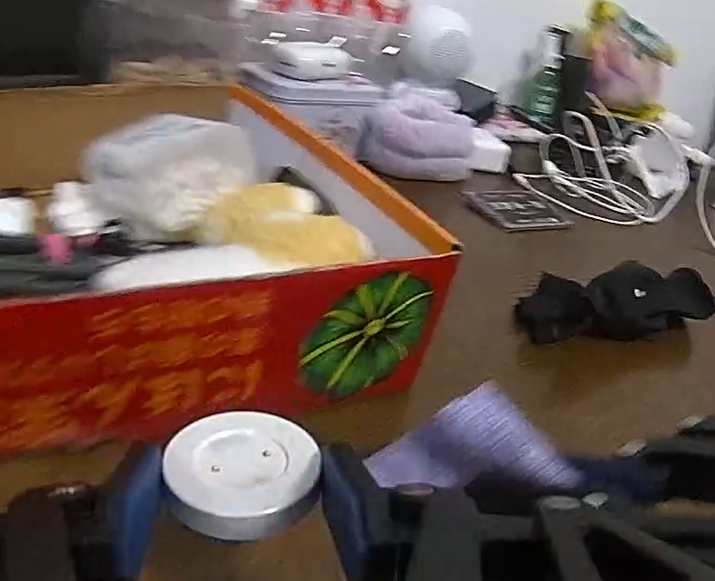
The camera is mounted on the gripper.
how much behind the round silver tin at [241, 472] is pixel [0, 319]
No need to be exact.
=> 37 millimetres.
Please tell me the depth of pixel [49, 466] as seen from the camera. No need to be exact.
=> 207 millimetres.
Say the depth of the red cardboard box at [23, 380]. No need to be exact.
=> 185 millimetres.
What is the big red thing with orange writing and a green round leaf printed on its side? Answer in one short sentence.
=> It is an open cardboard box with various items inside.
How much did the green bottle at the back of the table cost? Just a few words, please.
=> Can't tell from the photo.
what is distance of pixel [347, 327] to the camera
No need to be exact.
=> 250 millimetres.
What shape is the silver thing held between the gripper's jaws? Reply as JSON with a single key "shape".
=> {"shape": "round"}
